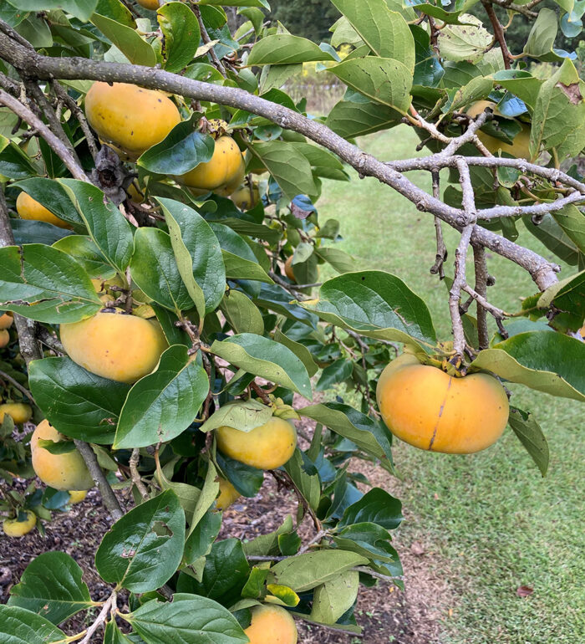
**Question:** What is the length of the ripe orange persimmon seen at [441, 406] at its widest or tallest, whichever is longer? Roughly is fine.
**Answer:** 84 mm.

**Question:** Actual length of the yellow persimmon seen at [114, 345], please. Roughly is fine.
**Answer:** 67 mm.

